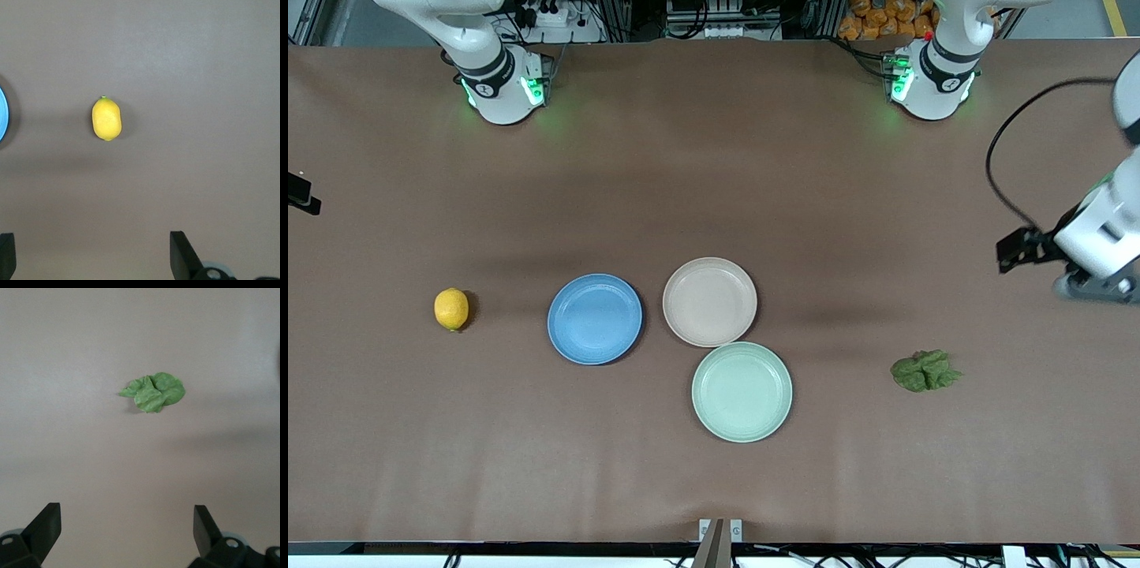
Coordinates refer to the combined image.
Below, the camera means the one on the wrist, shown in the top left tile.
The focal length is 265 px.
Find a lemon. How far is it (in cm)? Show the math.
Position in the image: (106, 118)
Edges: (103, 95), (109, 140)
Size in the image = sqrt((109 - 103)^2 + (140 - 95)^2) = 45 px
Actual size ≈ 9.5 cm
Distance = focal length * actual size / size in the image = 265 * 9.5 / 45 = 55.9 cm
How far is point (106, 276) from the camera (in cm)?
67.0
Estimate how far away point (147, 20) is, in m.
0.53
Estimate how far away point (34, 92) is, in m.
0.57
